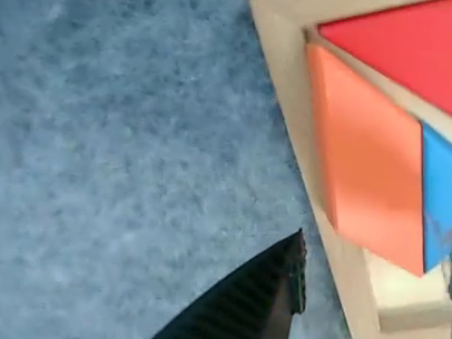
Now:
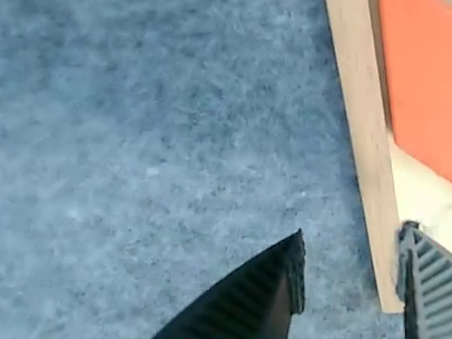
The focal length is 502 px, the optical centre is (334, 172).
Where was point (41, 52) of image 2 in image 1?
[10, 136]
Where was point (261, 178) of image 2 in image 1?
[232, 238]
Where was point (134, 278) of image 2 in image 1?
[123, 326]
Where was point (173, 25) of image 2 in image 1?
[133, 106]
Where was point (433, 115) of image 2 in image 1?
[390, 185]
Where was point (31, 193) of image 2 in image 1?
[18, 257]
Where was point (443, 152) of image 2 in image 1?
[403, 217]
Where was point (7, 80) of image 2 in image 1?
out of view
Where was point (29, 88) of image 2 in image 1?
[3, 167]
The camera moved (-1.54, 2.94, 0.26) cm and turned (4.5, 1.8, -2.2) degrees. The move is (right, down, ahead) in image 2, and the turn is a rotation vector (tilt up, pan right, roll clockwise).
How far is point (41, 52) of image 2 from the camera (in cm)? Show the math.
Same point in image 1: (10, 136)
Lens distortion: small
Without the rotation = (10, 136) rotated by (-4.5, -1.8, 2.2) degrees = (-11, 162)
Shift in y = 162 - 52 = 110 px
Pixels from centre = 162 - 172 = -10 px
Depth = (focal length * move down - pixels from centre * move ahead) / shift = (502 * 2.94 - (-10) * 0.26) / 110 = (1475.88 - (-2.6)) / 110 = 1478.48 / 110 = 13.4 cm
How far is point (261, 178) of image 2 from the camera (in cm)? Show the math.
Same point in image 1: (232, 238)
Lens distortion: small
Without the rotation = (232, 238) rotated by (-4.5, -1.8, 2.2) degrees = (211, 275)
Shift in y = 275 - 178 = 97 px
Pixels from centre = 275 - 172 = 103 px
Depth = (focal length * move down - pixels from centre * move ahead) / shift = (502 * 2.94 - 103 * 0.26) / 97 = (1475.88 - 26.78) / 97 = 1449.1 / 97 = 14.9 cm
